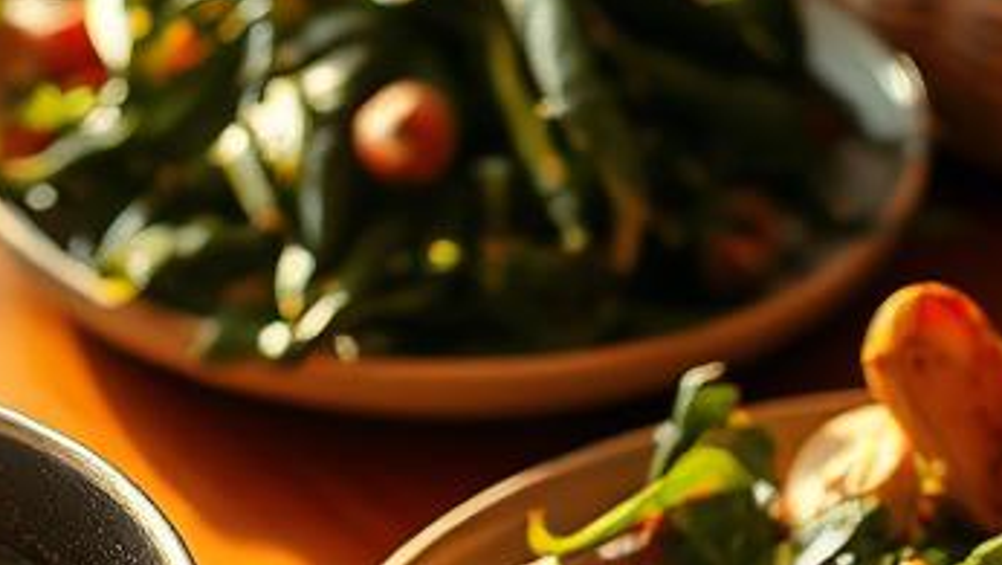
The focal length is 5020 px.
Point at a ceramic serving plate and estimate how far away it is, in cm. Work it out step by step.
Position in the image: (473, 378)
Edge pixels: (10, 253), (902, 236)
Size in the image = sqrt((902 - 10)^2 + (253 - 236)^2) = 892 px
Actual size ≈ 20.9 cm
Depth = focal length * actual size / size in the image = 5020 * 20.9 / 892 = 117.6 cm
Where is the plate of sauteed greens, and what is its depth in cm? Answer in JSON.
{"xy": [424, 111], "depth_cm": 117.1}
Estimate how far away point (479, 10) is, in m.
1.205
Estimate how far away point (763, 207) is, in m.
1.204
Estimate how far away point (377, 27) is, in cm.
119.9
